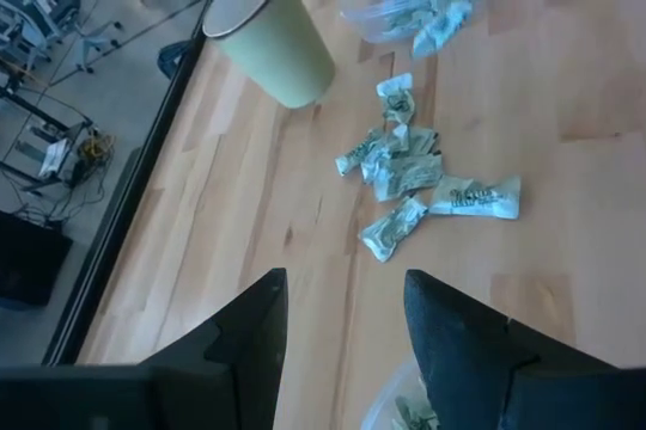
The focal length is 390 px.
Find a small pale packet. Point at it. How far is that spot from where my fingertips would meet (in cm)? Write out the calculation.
Where the fingertips would meet: at (348, 286), depth ≈ 11.0 cm
Small pale packet: at (464, 197), depth ≈ 27.3 cm
Forward = object depth - fingertip depth = 27.3 - 11.0 = 16.3 cm
Right of the fingertips ≈ 9.7 cm
Down from the fingertips ≈ -3.4 cm
Straight-line distance = √(forward² + right² + down²) = √(16.3² + 9.7² + (-3.4)²) = 19.3 cm
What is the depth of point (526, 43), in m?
0.31
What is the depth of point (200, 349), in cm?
6.3
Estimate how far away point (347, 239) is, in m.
0.32
